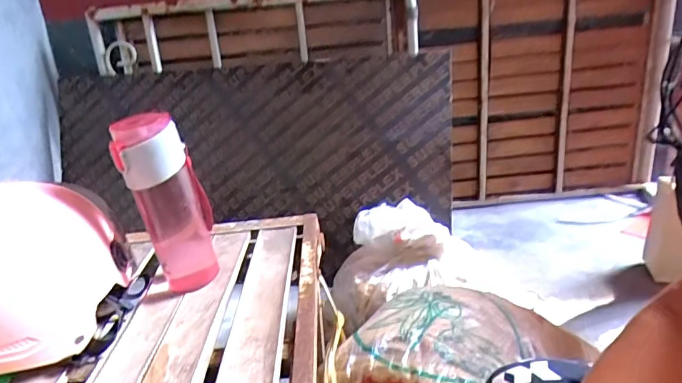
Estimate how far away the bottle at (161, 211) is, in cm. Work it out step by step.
Edges: (131, 116), (206, 285)
Real span: about 22.6 cm
Span in pixels = sqrt((206 - 131)^2 + (285 - 116)^2) = 185 px
Focal length: about 460 px
Depth = focal length * real span / span in pixels = 460 * 22.6 / 185 = 56.2 cm
